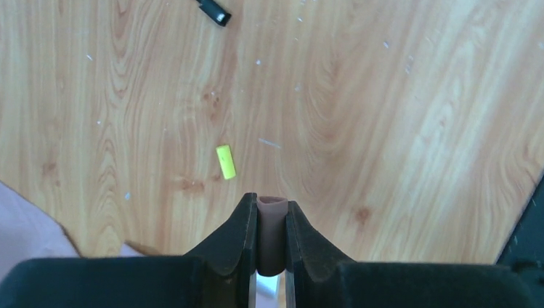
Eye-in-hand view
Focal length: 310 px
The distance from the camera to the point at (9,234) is 15.6 in.
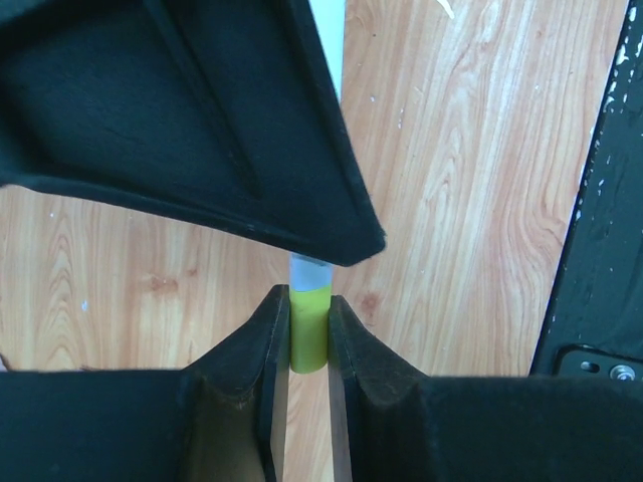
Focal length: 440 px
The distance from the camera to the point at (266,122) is 3.7 in.
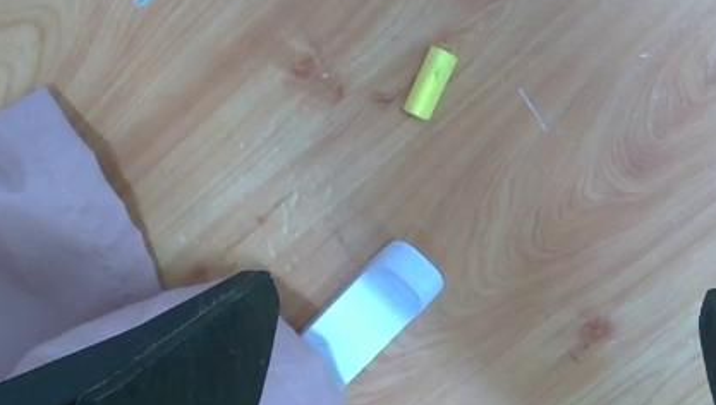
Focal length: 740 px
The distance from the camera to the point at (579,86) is 12.3 in.
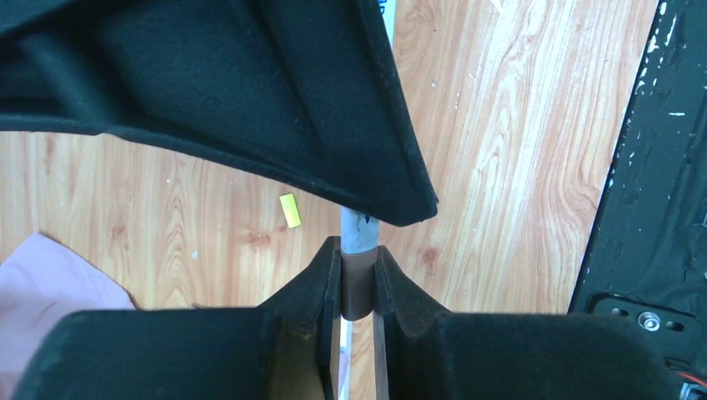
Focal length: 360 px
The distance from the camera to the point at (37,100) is 2.9 in.
